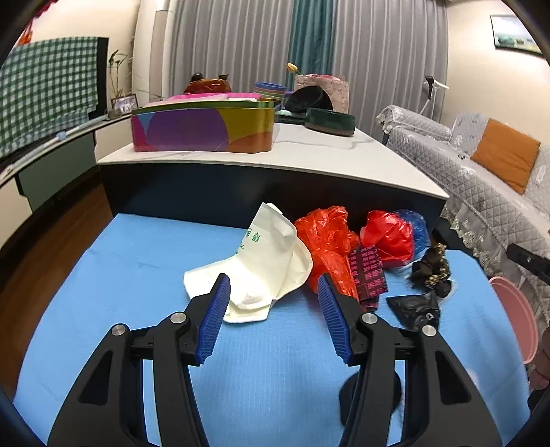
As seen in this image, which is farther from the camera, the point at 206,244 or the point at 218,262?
the point at 206,244

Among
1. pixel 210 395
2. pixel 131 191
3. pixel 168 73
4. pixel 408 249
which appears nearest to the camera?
pixel 210 395

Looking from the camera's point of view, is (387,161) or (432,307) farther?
(387,161)

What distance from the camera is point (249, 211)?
11.39 inches

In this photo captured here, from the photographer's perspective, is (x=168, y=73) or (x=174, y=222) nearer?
(x=174, y=222)

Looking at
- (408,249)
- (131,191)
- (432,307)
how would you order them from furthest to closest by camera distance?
1. (131,191)
2. (408,249)
3. (432,307)

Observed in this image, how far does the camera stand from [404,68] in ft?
4.606

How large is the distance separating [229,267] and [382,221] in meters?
0.202

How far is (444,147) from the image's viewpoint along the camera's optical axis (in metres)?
0.986

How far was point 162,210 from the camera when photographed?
298 mm

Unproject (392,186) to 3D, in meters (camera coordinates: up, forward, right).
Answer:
(0.051, 0.252, 0.158)

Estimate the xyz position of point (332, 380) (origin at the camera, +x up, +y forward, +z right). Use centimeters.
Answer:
(-13.5, 14.2, 4.9)

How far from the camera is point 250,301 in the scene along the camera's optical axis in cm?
19.3

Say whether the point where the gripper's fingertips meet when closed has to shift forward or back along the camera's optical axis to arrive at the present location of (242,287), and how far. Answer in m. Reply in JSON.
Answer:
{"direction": "forward", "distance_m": 0.073}

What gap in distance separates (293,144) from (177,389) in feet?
1.185

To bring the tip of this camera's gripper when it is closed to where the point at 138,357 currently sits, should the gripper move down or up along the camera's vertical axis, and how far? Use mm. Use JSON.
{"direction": "down", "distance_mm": 18}

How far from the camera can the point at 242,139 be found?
0.271 metres

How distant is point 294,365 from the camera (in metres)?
0.154

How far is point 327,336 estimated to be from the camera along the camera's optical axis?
0.179m

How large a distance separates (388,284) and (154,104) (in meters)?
0.423

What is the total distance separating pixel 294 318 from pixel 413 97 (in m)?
2.427

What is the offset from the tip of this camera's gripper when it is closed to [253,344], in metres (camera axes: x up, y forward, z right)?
(-0.074, 0.038, -0.019)

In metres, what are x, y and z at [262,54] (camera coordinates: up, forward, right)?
(1.578, 1.495, -0.125)

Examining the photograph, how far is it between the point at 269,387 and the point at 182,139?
321 mm

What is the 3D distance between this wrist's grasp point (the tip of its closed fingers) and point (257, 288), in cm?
8.3

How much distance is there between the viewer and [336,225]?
22.5 centimetres

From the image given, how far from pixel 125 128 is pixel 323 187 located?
5.083 feet
